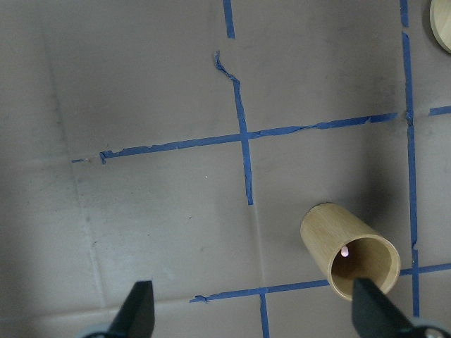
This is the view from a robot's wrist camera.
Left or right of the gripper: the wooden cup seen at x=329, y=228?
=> Right.
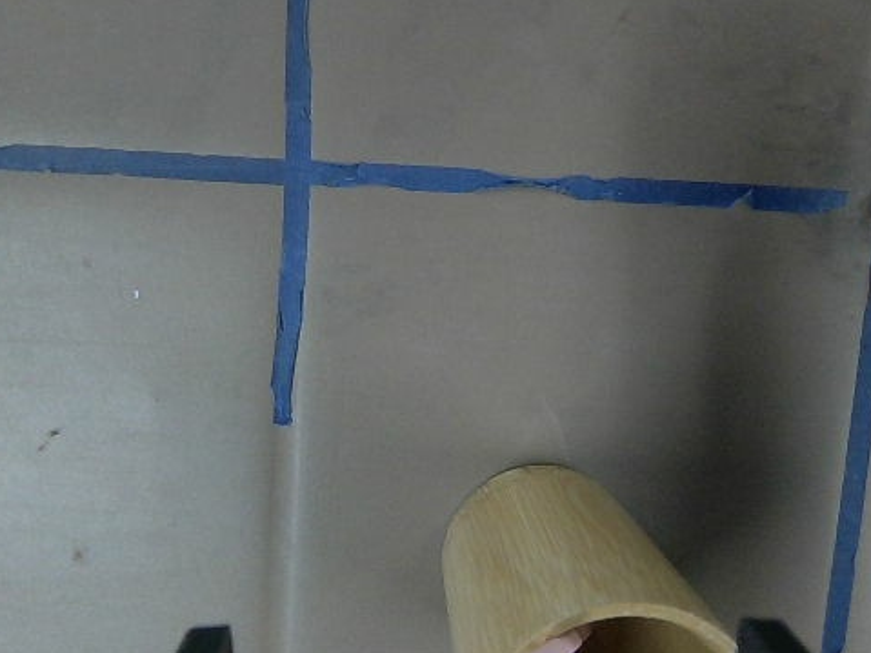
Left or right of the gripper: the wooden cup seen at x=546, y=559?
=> Right.
